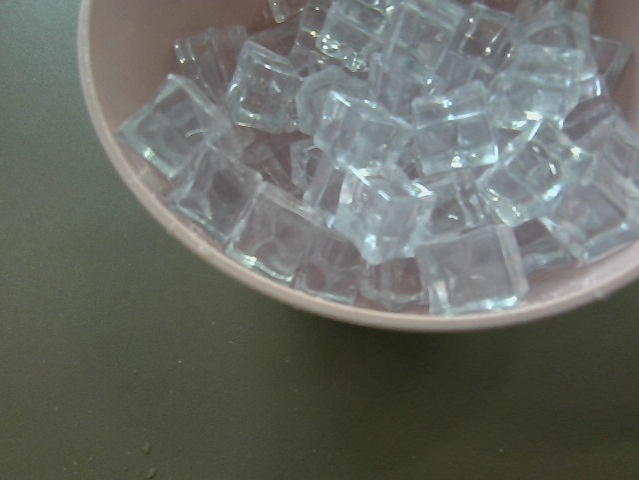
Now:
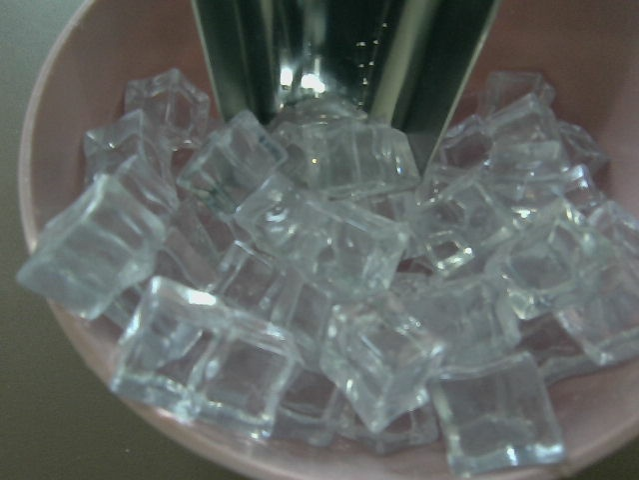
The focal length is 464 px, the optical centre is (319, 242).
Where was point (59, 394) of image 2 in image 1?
[112, 315]
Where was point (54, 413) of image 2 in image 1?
[110, 332]
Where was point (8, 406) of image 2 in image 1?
[66, 329]
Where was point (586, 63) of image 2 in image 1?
out of view
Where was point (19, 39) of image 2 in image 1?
out of view
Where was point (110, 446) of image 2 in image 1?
[166, 356]
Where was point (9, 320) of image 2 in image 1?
[56, 253]
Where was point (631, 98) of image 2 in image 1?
out of view
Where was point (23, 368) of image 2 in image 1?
[75, 295]
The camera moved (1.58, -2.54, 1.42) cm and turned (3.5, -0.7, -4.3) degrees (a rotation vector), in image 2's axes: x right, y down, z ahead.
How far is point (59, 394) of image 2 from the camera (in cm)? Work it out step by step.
Match in image 1: (112, 315)
Lens distortion: small
Without the rotation = (112, 315) rotated by (-3.5, 0.7, 4.3) degrees = (111, 328)
Disparity in y = 328 − 394 = -66 px
Pixels from centre = 328 − 242 = 86 px
Depth = (focal length × move down − pixels from centre × move ahead) / disparity = (464 × (-2.54) − 86 × 1.42) / (-66) = (-1178.56 − 122.12) / (-66) = -1300.68 / (-66) = 19.7 cm
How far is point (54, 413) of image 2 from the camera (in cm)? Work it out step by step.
Match in image 1: (110, 332)
Lens distortion: small
Without the rotation = (110, 332) rotated by (-3.5, 0.7, 4.3) degrees = (107, 345)
Disparity in y = 345 − 413 = -68 px
Pixels from centre = 345 − 242 = 103 px
Depth = (focal length × move down − pixels from centre × move ahead) / disparity = (464 × (-2.54) − 103 × 1.42) / (-68) = (-1178.56 − 146.26) / (-68) = -1324.82 / (-68) = 19.5 cm
